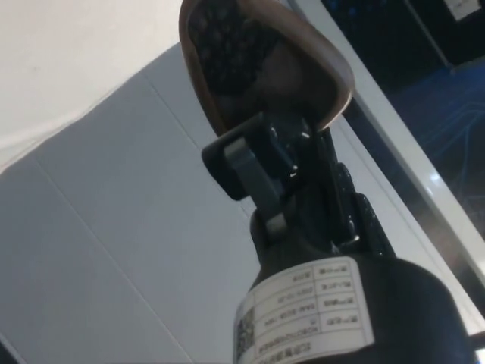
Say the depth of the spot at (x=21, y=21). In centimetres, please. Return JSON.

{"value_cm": 39.6}

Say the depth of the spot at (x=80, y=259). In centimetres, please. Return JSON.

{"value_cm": 137.8}

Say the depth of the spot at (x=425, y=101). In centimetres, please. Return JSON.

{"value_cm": 259.5}

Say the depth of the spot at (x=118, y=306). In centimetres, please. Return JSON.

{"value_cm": 139.8}

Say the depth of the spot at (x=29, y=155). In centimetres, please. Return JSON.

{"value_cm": 134.1}

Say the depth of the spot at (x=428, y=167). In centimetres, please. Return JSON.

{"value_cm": 184.6}

